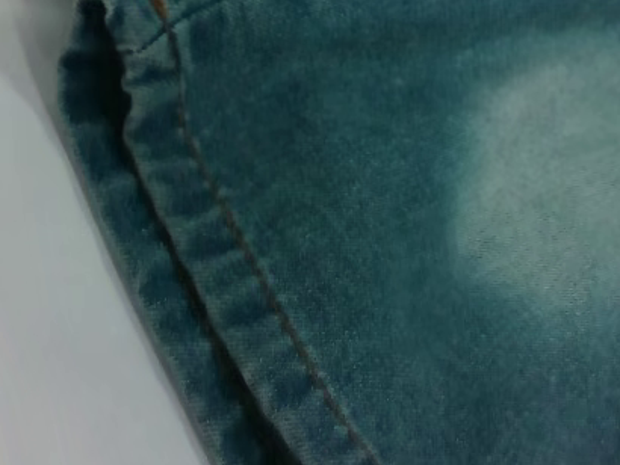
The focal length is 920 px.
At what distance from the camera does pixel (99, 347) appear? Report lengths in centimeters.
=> 19.3 cm
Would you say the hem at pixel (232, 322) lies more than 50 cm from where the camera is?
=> No
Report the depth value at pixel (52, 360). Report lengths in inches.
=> 7.3 in
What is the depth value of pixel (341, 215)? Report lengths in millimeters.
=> 237 mm
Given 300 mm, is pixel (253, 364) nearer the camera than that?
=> Yes
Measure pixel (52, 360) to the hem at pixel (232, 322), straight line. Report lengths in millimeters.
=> 42 mm
